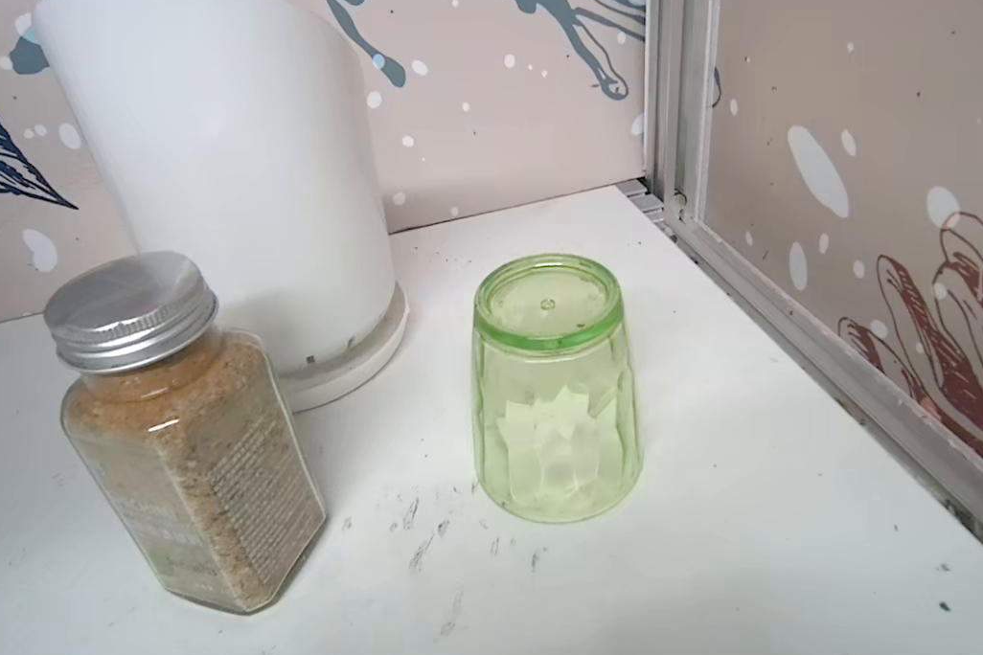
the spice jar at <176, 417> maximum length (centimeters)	11.8
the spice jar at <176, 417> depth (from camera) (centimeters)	18.6
